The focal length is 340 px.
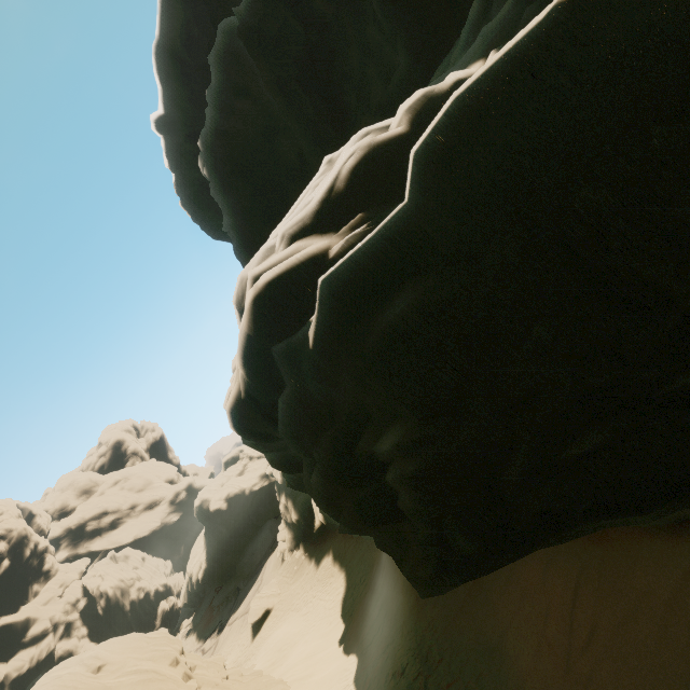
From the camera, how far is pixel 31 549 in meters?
54.2

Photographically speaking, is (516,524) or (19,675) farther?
(19,675)

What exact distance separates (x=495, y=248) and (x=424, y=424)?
212cm

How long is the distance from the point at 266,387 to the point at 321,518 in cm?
2340

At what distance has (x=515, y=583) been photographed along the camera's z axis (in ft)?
30.3

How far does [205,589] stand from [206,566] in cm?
780

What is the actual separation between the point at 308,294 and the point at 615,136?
400 cm

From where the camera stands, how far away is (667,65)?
2.85 meters

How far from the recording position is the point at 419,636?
463 inches

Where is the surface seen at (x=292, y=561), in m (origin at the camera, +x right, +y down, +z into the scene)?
(-4.98, 20.58, 32.84)

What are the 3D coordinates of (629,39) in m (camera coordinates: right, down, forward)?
(2.23, -2.40, 2.71)

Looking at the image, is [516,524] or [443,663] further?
[443,663]

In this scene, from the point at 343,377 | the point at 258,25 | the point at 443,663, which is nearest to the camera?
the point at 343,377

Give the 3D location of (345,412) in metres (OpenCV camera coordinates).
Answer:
(0.01, 0.97, 4.98)

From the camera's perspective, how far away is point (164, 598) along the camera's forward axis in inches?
2267

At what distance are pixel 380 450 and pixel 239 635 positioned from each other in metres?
39.1

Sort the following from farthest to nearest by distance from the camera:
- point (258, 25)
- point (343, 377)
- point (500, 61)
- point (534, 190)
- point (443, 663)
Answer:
point (258, 25) → point (443, 663) → point (343, 377) → point (534, 190) → point (500, 61)

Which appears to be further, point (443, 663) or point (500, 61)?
point (443, 663)

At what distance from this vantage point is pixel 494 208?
140 inches

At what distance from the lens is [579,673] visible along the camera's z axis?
711cm

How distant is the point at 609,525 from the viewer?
5.37m

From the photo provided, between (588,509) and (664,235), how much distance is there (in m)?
3.29

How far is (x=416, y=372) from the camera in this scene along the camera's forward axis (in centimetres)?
387
